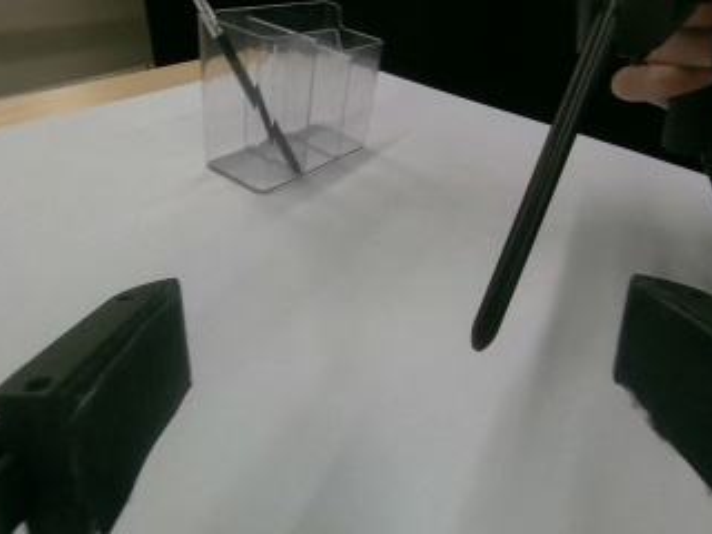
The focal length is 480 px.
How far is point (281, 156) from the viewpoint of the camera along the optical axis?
323 millimetres

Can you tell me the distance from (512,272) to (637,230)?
0.939 feet

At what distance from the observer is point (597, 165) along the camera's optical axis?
0.455 meters

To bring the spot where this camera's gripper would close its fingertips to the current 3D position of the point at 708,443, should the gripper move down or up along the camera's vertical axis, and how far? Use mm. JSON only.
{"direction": "down", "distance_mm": 19}

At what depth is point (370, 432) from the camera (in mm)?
195

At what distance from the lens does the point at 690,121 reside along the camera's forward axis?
25.2 cm

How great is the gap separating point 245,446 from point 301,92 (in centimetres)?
21.8

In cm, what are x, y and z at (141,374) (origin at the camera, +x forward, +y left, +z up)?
(7.6, 3.4, -1.7)

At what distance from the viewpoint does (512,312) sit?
268 millimetres

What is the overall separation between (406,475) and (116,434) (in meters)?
0.137

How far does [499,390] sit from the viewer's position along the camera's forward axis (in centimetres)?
22.3

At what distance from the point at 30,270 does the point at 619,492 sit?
284mm

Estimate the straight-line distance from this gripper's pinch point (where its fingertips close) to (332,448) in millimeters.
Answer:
99

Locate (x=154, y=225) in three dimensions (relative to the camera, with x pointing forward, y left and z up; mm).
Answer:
(281, 117, 24)

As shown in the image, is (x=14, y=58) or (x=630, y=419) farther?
(x=14, y=58)

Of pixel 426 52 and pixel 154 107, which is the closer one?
pixel 154 107

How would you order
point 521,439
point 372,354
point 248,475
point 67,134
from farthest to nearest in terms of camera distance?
point 67,134
point 372,354
point 521,439
point 248,475

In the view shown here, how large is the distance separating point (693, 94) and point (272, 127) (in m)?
0.231

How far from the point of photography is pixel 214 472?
0.172 m

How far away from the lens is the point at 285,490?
171mm

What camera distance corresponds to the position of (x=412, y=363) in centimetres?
22.8

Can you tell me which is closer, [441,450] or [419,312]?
[441,450]

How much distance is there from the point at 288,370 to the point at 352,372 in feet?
0.095

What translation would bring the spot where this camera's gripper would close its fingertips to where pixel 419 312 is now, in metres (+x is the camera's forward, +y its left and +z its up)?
(0.143, -0.024, -0.017)

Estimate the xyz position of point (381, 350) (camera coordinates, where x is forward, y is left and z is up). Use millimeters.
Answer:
(232, -12, -40)

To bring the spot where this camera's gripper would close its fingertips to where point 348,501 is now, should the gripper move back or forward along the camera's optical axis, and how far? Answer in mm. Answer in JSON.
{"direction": "forward", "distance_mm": 58}

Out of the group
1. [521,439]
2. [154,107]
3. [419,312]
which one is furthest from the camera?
[154,107]
